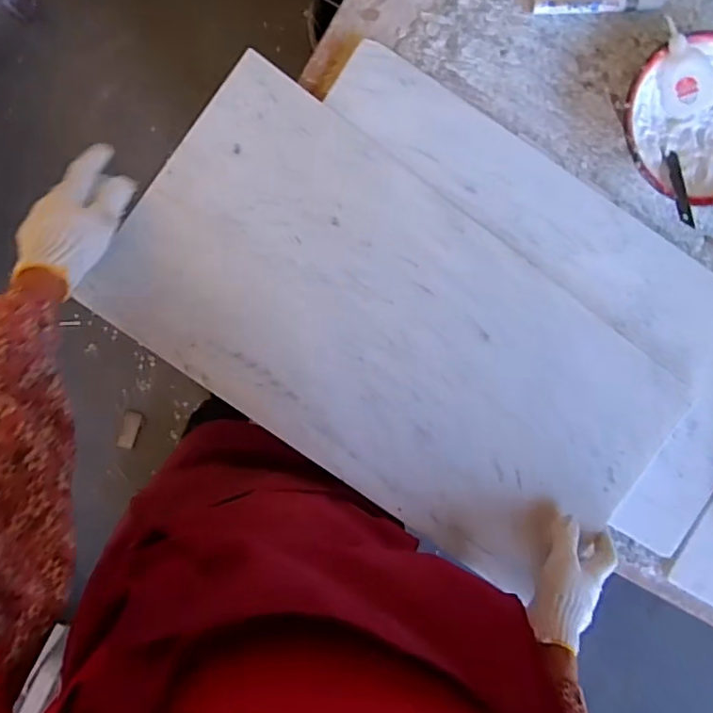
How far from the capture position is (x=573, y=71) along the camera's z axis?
0.577 m

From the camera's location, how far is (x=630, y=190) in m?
0.602

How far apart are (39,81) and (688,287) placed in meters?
1.457

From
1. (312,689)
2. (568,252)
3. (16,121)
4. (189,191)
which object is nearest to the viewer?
(312,689)

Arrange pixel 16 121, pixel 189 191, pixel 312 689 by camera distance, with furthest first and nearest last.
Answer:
1. pixel 16 121
2. pixel 189 191
3. pixel 312 689

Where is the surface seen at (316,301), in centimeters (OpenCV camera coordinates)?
(-4.1, -6.0, 56.6)

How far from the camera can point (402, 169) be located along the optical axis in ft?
1.822

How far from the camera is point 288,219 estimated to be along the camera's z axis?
55.1 centimetres

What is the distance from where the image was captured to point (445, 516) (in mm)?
606

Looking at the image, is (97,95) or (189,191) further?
(97,95)

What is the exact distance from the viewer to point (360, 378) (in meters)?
0.581

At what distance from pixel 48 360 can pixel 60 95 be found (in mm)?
1165

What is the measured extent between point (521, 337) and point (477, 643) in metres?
0.343

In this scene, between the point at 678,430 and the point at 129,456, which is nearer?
the point at 678,430

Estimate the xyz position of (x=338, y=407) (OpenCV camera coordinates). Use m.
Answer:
(-0.019, 0.052, 0.583)

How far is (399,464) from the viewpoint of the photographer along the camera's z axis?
1.961ft

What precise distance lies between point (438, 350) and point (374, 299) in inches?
3.52

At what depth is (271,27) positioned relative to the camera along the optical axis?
1339mm

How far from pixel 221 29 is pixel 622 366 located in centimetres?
125.3

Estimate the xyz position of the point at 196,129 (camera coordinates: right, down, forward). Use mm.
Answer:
(-161, -230, 532)

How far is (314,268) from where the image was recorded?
0.560 metres

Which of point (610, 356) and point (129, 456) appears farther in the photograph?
point (129, 456)

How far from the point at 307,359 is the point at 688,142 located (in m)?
0.481
